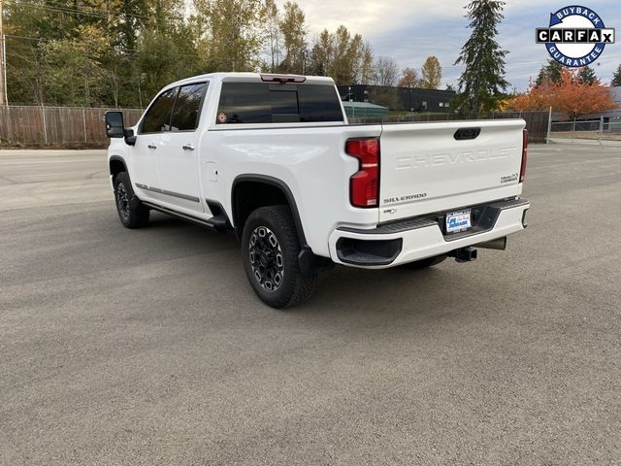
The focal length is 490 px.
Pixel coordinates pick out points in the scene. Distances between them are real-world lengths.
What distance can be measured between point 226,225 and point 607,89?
62.1 metres

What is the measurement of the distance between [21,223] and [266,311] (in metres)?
5.41

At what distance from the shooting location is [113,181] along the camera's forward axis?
7566 mm

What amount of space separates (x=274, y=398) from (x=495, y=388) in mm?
1343

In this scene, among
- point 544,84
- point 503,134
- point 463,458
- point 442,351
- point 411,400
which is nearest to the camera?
point 463,458

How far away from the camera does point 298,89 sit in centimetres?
572

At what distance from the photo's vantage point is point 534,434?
8.39 feet

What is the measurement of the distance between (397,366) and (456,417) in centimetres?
63

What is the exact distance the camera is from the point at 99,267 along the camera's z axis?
5.46 m

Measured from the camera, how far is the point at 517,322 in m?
3.96

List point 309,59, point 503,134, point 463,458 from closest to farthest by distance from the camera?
point 463,458 < point 503,134 < point 309,59

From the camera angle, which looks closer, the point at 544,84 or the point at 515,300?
the point at 515,300

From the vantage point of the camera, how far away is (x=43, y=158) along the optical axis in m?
20.9

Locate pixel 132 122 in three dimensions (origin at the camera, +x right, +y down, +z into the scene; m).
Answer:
(-11.33, -7.01, 31.25)

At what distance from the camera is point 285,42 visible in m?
71.3

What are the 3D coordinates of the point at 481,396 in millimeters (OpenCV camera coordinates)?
(1013, 968, 2906)

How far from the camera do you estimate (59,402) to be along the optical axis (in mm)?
2889

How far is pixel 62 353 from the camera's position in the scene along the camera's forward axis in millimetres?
3484

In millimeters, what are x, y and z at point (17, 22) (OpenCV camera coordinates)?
(-23232, -16682, 39000)

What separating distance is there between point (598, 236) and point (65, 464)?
6821 millimetres

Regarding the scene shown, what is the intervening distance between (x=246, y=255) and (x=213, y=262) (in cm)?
129

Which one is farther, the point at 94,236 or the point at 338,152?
the point at 94,236

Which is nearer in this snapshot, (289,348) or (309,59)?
(289,348)
